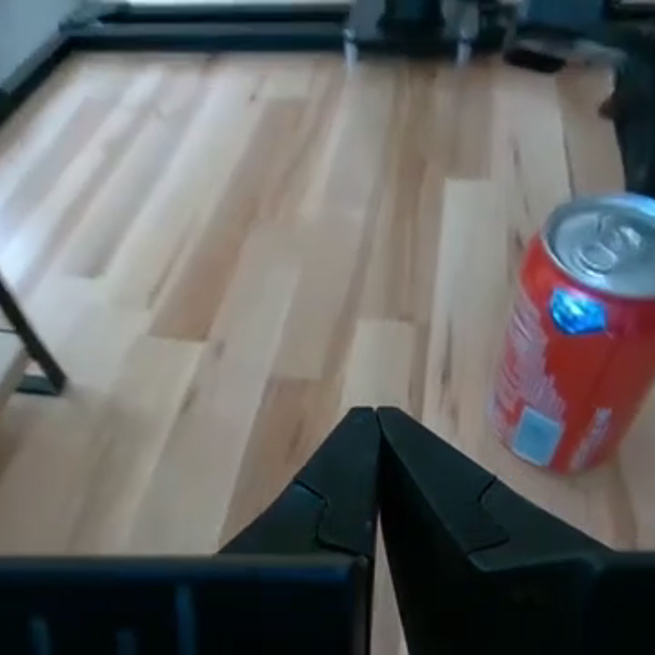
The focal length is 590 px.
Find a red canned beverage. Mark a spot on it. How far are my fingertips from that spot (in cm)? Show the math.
Where the fingertips would meet: pixel (378, 435), depth ≈ 11.0 cm
Red canned beverage: pixel (614, 264), depth ≈ 20.5 cm
Forward = object depth - fingertip depth = 20.5 - 11.0 = 9.5 cm
Right of the fingertips ≈ 9.1 cm
Down from the fingertips ≈ -4.3 cm
Total distance = sqrt(forward^2 + right^2 + down^2) = sqrt(9.5^2 + 9.1^2 + (-4.3)^2) = 13.8 cm
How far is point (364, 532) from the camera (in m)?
0.062
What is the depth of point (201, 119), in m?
0.530
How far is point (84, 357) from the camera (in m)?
0.358
